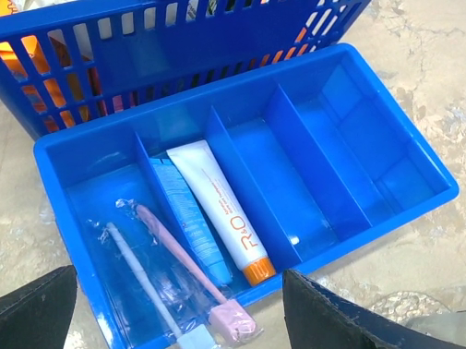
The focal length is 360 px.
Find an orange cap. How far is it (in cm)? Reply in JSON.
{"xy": [260, 270], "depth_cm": 33.6}
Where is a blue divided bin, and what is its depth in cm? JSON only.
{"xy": [328, 167], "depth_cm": 36.1}
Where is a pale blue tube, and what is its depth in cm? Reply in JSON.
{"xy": [183, 202], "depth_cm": 35.8}
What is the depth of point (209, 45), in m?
0.305
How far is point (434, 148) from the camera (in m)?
0.460
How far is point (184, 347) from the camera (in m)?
0.236
